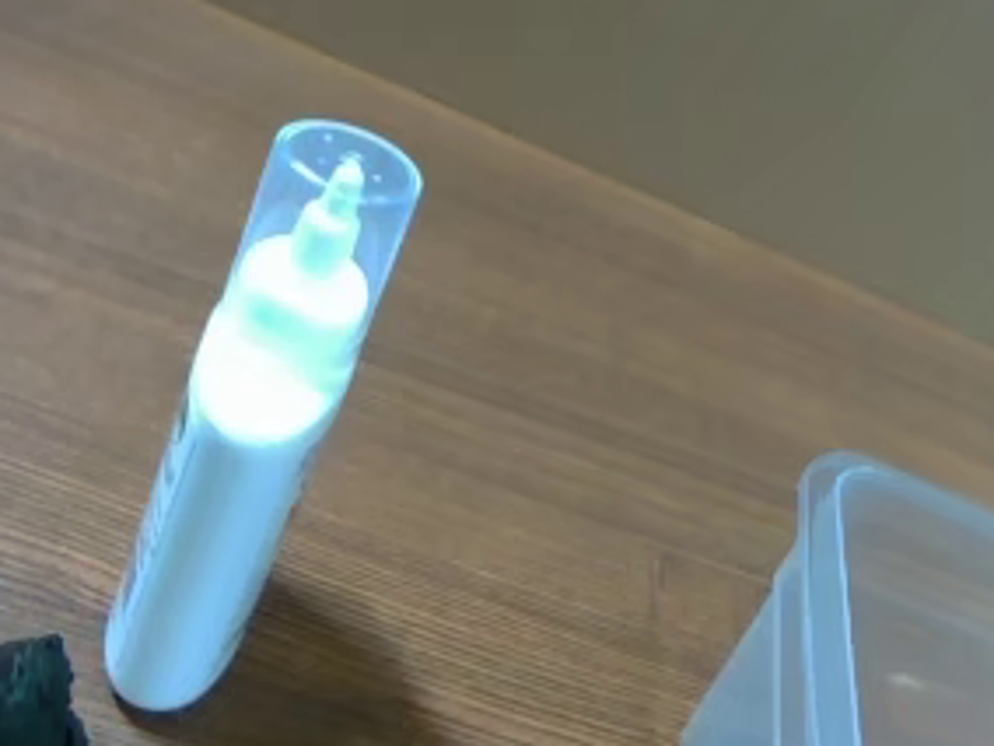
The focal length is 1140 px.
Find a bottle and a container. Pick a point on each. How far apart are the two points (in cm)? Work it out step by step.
Bottle: pixel (334, 204), depth ≈ 22.1 cm
Container: pixel (925, 730), depth ≈ 32.0 cm
Gap across the image ≈ 19.9 cm
Depth gap = 32.0 − 22.1 = 9.9 cm
Total distance = √(gap across the image² + depth gap²) = √(19.9² + 9.9²) = 22.2 cm
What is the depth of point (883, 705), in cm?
31.6
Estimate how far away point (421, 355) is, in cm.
41.5
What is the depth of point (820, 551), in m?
0.257
